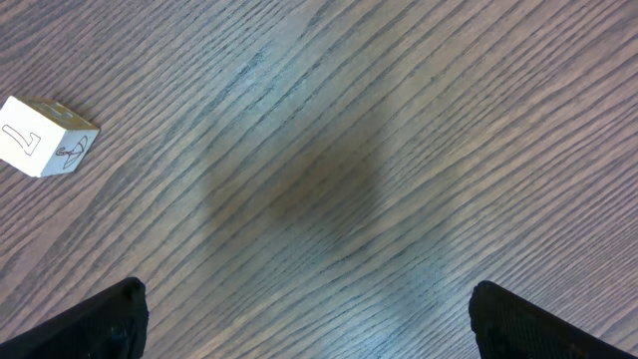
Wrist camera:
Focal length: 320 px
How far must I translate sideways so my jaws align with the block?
Best guess: 13.4 cm left.
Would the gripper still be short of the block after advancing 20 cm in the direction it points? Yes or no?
no
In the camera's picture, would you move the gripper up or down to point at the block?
Up in the wrist-cam view.
